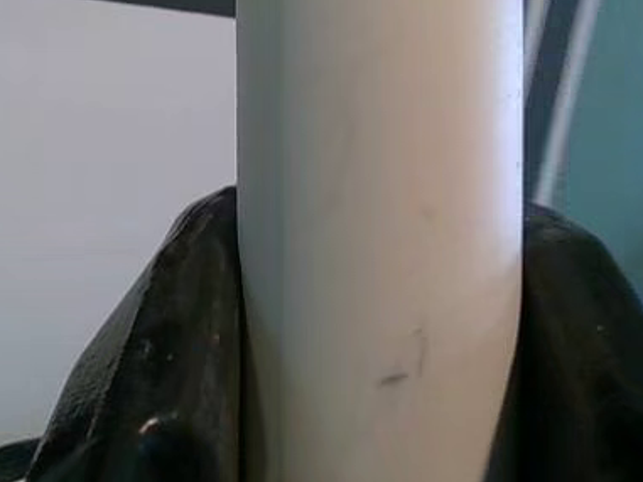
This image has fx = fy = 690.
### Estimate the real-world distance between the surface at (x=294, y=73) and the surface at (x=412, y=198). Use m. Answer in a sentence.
The distance of the surface at (x=294, y=73) from the surface at (x=412, y=198) is about 0.017 metres.

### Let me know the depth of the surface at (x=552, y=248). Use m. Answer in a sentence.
The surface at (x=552, y=248) appears at a camera distance of 0.073 metres.

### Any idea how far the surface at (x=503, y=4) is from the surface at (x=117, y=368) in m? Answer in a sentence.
The estimated distance from the surface at (x=117, y=368) to the surface at (x=503, y=4) is 0.051 metres.

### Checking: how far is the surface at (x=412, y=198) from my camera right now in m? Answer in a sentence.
From where the picture was taken, the surface at (x=412, y=198) is about 0.065 metres away.

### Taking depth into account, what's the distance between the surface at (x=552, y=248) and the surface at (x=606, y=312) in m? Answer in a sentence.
Measured point to point, the surface at (x=552, y=248) and the surface at (x=606, y=312) are 0.010 metres apart.

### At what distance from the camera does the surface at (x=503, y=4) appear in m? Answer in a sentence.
The surface at (x=503, y=4) sits 0.068 metres from the camera.

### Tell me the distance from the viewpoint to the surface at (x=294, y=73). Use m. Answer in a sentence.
The range from the camera to the surface at (x=294, y=73) is 0.067 metres.

